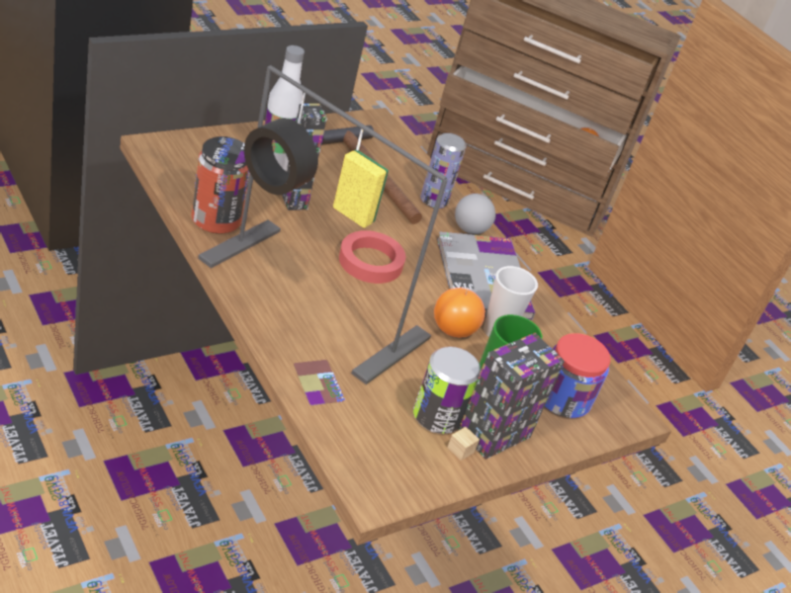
Quick one: depth of the card near (318, 382)? Reply in plain English.

Close to 5.3 feet.

Along the viewing direction, how far away is the can near (446, 389)? Reply in plain English.

The depth is 5.0 feet.

Under 10 feet from the camera, the cup near (509, 295)? Answer yes or no.

yes

How much distance separates the camera from the box near (511, 393)? Reply in plain English.

The depth is 4.9 feet.

Range to point (302, 146)? Reply in plain English.

It's about 5.2 feet away.

